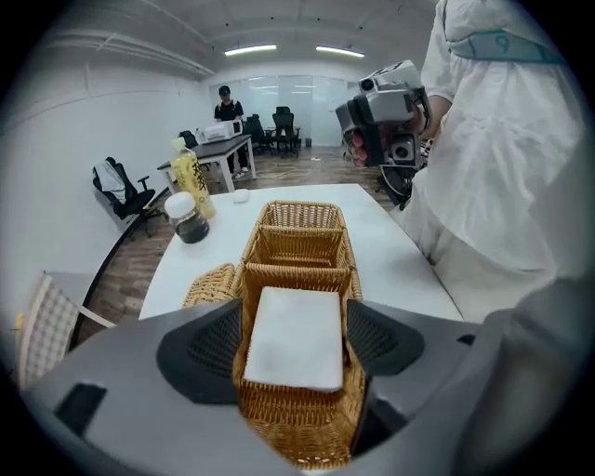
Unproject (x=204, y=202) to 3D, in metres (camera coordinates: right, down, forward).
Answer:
(-0.241, -0.086, 0.318)

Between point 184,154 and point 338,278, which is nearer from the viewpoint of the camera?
point 338,278

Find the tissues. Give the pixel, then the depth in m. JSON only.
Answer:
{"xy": [290, 320], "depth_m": 0.134}

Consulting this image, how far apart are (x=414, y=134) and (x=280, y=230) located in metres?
0.235

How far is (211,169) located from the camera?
2789mm

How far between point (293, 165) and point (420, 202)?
10.202ft

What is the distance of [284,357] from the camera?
0.108 meters

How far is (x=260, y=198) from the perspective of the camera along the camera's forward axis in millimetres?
425

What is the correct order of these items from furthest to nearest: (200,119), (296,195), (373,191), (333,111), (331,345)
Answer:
(333,111) > (200,119) > (373,191) > (296,195) > (331,345)

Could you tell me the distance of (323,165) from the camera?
3.017 metres

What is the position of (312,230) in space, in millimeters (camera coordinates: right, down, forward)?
(21, -8, 201)

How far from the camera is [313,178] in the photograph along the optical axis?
2508mm

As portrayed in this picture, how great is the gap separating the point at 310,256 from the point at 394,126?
0.244m

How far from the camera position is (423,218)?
268 mm

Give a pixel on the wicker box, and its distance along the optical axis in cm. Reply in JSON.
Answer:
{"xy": [298, 244], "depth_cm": 22.5}

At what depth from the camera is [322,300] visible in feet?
0.489

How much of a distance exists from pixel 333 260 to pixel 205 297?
0.189m

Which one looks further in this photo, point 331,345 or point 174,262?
point 174,262

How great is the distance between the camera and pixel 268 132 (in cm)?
368.6
